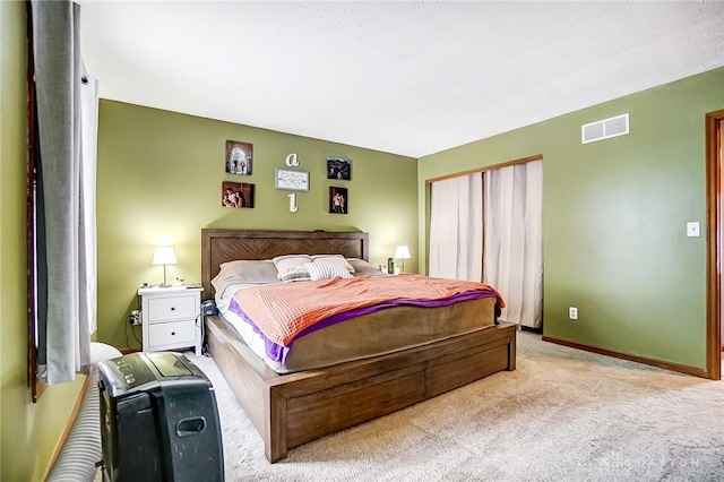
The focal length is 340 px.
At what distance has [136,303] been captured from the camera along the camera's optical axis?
3.27 metres

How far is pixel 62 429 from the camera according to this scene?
1699mm

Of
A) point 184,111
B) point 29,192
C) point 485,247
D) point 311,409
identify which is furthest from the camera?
point 485,247

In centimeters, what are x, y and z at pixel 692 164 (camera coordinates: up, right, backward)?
(63, 272, -275)

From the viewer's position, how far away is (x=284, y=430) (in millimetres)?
1694

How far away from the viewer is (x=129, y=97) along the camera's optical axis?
3.14 metres

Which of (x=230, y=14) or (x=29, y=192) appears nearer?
(x=29, y=192)

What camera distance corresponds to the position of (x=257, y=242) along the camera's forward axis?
154 inches

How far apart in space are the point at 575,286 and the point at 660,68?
203 cm

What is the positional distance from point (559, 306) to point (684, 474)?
219 centimetres

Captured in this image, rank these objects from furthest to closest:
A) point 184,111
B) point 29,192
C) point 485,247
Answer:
point 485,247
point 184,111
point 29,192

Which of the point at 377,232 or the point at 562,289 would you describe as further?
the point at 377,232

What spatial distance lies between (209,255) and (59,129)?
8.06ft

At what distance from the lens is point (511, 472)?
159 cm

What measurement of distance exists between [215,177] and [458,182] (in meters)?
3.27

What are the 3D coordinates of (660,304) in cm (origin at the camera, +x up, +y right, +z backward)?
(-56, 259, -292)

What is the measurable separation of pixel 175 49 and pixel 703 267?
4344mm

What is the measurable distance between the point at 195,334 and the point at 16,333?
2.10 m

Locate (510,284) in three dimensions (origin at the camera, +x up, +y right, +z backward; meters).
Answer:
(-0.56, 1.91, -4.31)

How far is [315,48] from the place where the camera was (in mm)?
2320

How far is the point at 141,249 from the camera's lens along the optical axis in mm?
3314

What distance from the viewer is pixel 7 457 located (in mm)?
1028

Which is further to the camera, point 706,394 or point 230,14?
point 706,394
